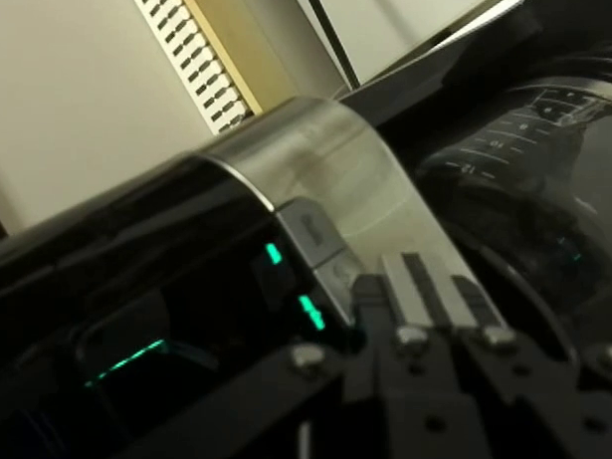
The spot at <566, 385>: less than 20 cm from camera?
yes
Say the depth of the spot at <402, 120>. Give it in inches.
I'd estimate 12.1 in.
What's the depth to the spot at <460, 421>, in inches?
Somewhere near 3.9 in.
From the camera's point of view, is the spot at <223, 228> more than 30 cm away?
no
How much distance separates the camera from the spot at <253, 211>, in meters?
0.176 m or so.
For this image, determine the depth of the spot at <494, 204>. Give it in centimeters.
Around 27.1 cm.
